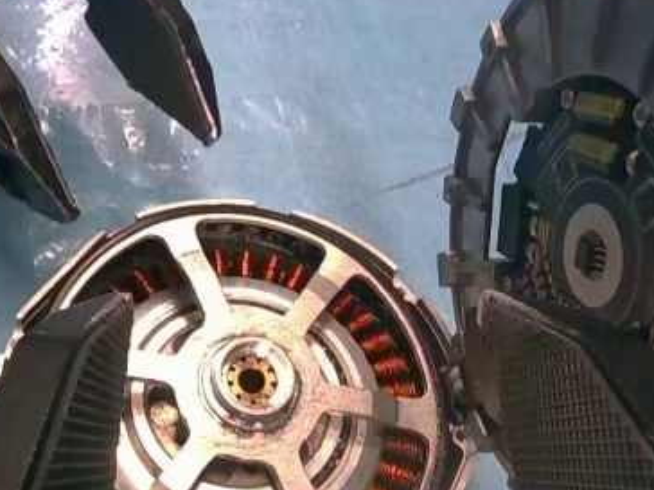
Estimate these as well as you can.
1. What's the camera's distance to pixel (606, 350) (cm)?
8.1 centimeters
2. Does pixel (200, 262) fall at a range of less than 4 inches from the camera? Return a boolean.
False
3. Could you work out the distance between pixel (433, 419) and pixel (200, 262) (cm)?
5.8 centimeters
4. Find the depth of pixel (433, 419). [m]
0.147 meters
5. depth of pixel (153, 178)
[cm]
20.5 centimeters
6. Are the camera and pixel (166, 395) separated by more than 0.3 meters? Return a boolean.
False
